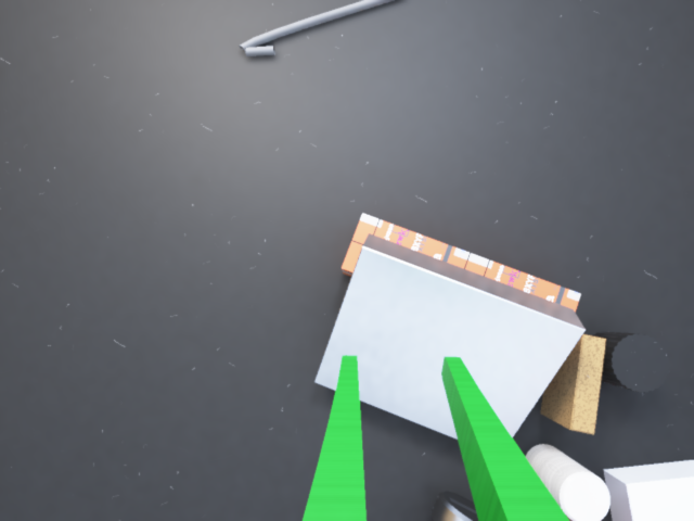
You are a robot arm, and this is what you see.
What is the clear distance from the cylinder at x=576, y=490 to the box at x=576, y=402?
around 1.8 cm

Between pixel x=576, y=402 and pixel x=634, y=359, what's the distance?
around 4.4 cm

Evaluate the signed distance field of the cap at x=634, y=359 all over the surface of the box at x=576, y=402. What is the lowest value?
around 0.8 cm

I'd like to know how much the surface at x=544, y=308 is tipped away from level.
around 59 degrees

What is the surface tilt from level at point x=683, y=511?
around 0 degrees

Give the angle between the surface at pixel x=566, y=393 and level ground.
around 90 degrees

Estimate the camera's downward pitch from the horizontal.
around 83 degrees

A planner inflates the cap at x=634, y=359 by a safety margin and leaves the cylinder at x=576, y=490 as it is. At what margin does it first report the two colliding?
around 5.0 cm

